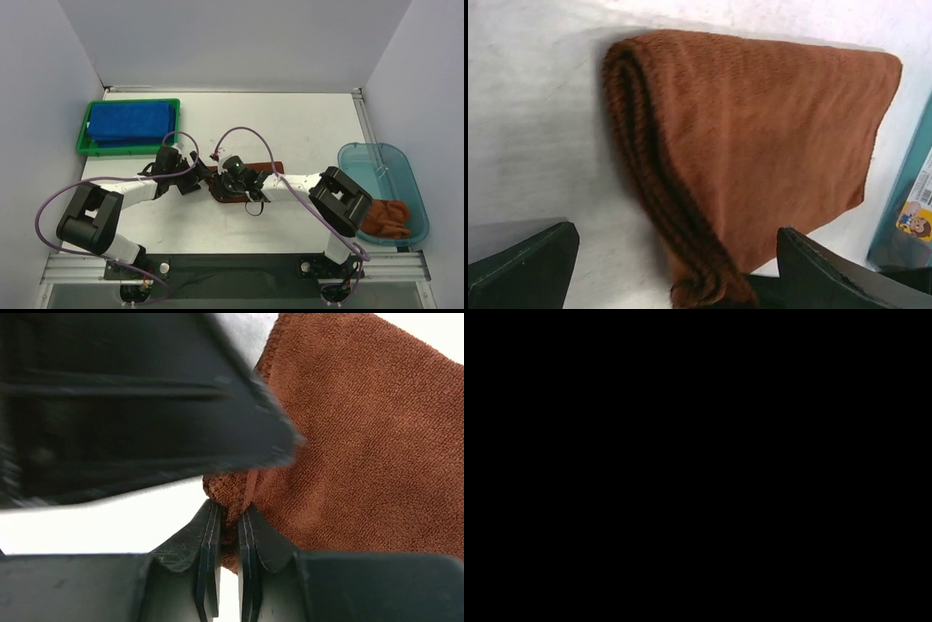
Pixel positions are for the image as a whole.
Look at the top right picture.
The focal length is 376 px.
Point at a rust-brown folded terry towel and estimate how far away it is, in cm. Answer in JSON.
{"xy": [765, 138], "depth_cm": 20.9}
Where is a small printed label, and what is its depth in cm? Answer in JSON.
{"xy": [931, 191], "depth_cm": 49.4}
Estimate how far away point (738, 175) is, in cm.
20.3
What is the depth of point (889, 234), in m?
0.546
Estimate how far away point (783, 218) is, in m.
0.261
